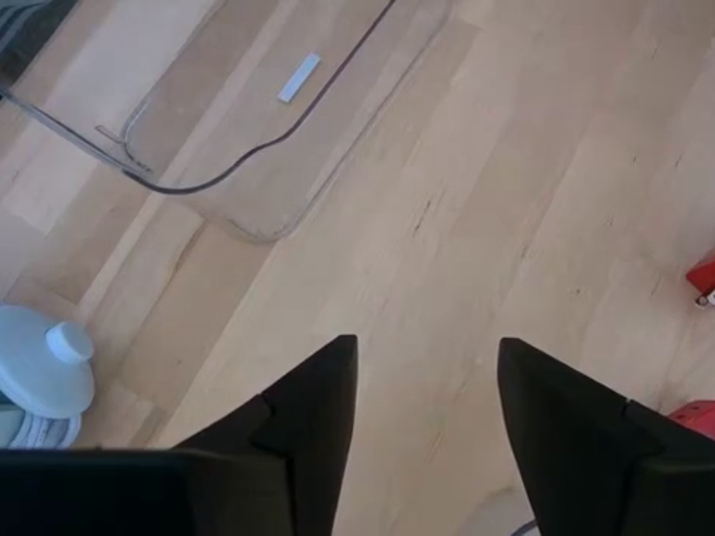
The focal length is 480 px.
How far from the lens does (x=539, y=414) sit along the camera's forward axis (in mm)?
81

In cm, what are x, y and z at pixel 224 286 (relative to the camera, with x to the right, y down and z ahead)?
(-8.3, 1.2, 30.6)

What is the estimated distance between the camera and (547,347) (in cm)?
27.1

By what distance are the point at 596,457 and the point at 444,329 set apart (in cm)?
21.9

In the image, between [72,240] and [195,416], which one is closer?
[195,416]

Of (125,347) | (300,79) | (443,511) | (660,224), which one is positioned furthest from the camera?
(300,79)

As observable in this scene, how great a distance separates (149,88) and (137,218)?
9.9cm

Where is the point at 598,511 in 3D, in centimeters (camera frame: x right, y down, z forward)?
(3.3, 3.3, 6.3)

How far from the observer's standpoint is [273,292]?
301 millimetres

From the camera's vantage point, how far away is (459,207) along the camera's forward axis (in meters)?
0.30

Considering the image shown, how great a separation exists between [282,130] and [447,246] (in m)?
0.14

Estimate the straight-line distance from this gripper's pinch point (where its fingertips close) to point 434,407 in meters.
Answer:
0.17

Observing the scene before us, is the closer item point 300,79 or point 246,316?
point 246,316

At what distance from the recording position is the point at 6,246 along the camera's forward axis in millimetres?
335

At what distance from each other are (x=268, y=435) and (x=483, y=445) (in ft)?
0.75

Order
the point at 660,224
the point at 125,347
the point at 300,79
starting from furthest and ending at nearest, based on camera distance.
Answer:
the point at 300,79 > the point at 125,347 > the point at 660,224

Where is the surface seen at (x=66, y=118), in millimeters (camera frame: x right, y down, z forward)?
(-209, -108, 356)

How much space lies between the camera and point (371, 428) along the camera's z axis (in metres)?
0.27

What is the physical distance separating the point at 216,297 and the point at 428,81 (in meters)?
0.20

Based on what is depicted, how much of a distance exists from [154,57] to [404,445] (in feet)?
1.05

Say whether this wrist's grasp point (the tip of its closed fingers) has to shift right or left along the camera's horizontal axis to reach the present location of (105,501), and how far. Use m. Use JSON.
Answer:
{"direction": "left", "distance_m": 0.034}

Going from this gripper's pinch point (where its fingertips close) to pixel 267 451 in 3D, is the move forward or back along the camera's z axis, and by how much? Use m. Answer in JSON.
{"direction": "back", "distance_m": 0.051}

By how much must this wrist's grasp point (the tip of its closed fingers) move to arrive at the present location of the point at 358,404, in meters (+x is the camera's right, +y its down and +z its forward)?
(-0.015, 0.058, 0.168)

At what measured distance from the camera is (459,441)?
264mm

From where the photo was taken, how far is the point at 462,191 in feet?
0.99

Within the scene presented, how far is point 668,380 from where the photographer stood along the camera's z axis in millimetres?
257
